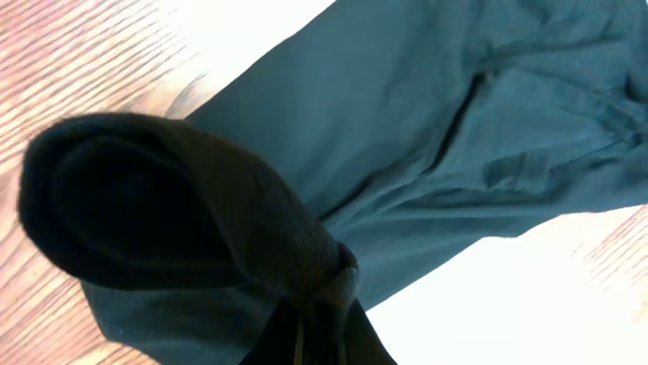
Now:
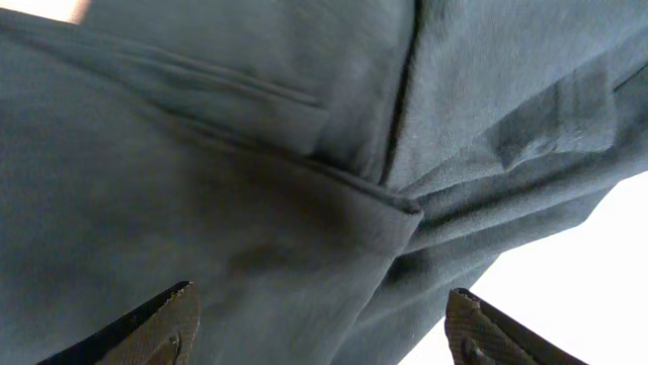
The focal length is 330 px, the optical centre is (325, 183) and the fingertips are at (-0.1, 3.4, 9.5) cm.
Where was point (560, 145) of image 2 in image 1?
[518, 184]
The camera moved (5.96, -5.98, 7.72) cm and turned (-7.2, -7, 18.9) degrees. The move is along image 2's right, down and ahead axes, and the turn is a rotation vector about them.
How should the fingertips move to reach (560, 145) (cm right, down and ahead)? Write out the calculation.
Match in image 1: (518, 184)
Lens distortion: small
Corrected for the turn = (518, 184) rotated by (7.2, 7, -18.9) degrees = (562, 65)
Parallax in y = 65 - 145 = -80 px
Pixels from centre = 65 - 183 = -118 px
Depth = (focal length * move down - pixels from centre * move ahead) / parallax = (330 * (-5.98) - (-118) * 7.72) / (-80) = (-1973.4 - (-910.96)) / (-80) = -1062.44 / (-80) = 13.3 cm
Right of the camera = (x - centre x) * depth / focal length = (560 - 325) * 13.3 / 330 = 9.5 cm
Down from the camera = (y - centre y) * depth / focal length = (145 - 183) * 13.3 / 330 = -1.5 cm
Offset = (right, down, depth) - fingertips = (9.5, -1.5, 13.3) - (-0.1, 3.4, 9.5) = (9.6, -4.9, 3.8) cm
Between the fingers? no
